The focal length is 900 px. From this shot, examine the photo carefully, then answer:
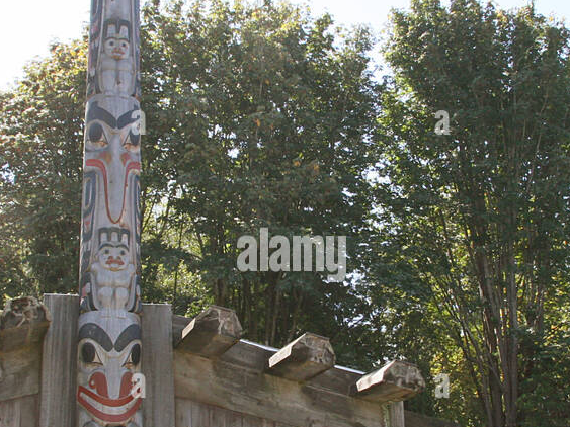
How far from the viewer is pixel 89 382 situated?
10072 millimetres

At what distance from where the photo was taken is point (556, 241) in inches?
882

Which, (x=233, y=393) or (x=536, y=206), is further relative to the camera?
(x=536, y=206)

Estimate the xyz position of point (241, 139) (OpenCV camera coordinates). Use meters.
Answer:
(-1.01, -1.71, 21.26)

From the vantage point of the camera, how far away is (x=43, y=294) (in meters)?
20.9

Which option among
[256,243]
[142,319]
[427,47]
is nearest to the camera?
[142,319]

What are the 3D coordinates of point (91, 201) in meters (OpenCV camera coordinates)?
(-2.36, -0.13, 11.11)

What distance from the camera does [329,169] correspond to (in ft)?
73.2

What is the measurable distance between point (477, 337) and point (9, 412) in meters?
16.2

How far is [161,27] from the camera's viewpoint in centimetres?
2354

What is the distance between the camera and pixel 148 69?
23.0 metres

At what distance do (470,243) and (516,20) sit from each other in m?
5.85

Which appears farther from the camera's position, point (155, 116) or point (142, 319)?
point (155, 116)

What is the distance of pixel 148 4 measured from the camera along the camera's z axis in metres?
23.8

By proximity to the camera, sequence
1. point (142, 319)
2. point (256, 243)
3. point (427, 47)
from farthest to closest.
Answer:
point (427, 47)
point (256, 243)
point (142, 319)

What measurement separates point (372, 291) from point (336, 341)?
2049 mm

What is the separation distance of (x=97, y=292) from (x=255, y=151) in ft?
37.0

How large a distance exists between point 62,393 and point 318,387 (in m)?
3.35

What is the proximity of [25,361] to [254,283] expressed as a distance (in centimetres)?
1128

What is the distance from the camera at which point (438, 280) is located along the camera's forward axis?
23708 millimetres

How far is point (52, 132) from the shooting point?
22027 millimetres

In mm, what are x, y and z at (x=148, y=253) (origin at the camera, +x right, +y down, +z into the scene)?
(-3108, 919, 20596)

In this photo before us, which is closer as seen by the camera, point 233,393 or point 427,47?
point 233,393
